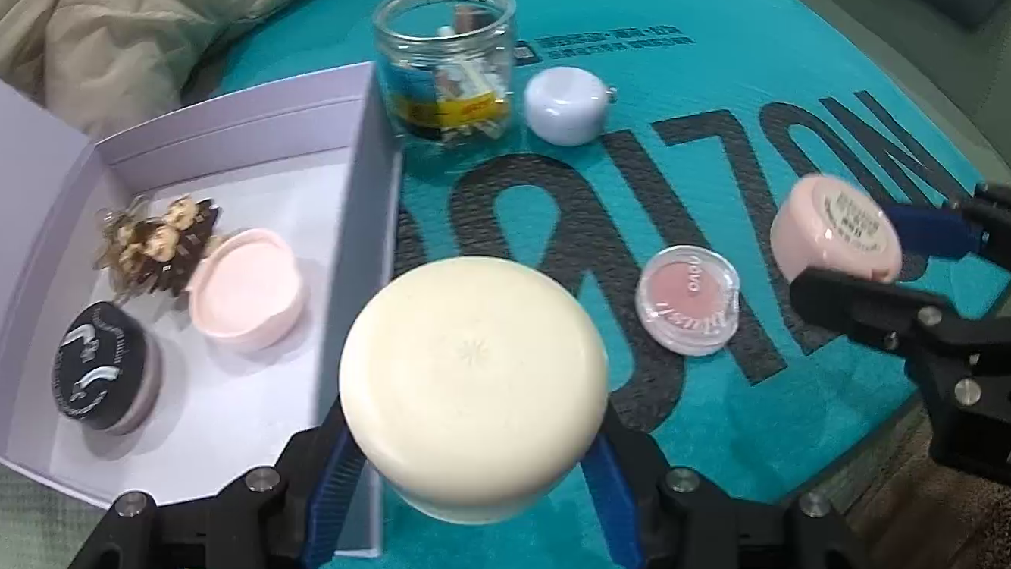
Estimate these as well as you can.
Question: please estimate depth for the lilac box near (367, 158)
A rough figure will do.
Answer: 8 inches.

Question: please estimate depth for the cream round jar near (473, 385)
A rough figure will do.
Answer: 3 inches.

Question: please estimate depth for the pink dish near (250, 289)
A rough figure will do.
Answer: 8 inches.

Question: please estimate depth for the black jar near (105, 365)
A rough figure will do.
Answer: 7 inches.

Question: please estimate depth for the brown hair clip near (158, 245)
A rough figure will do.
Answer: 7 inches.

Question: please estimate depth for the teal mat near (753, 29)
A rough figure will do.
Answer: 14 inches.

